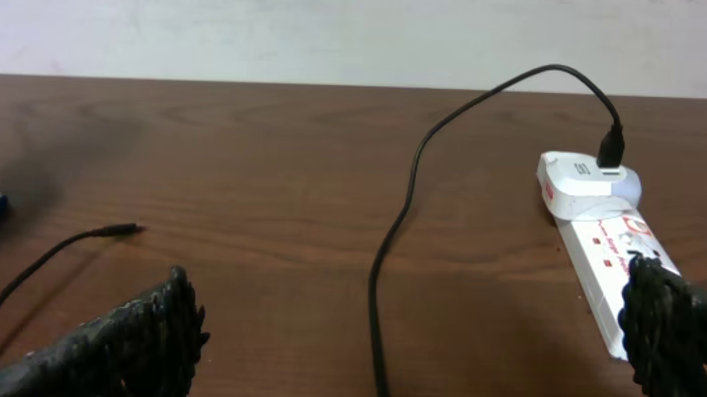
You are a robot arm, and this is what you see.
Would the gripper still be short of the white plug at pixel (593,195) after advancing 10 centimetres in the direction it points? True or false?
True
The white plug at pixel (593,195) sideways from the fingers: how far?
14.4 centimetres right
